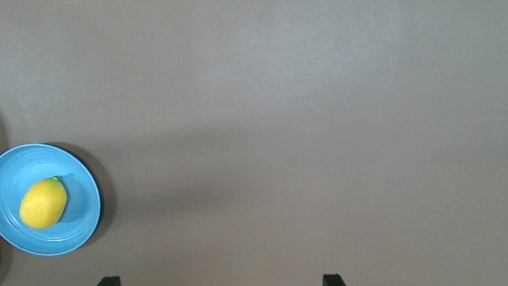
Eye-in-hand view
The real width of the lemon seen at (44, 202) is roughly 0.061 m.
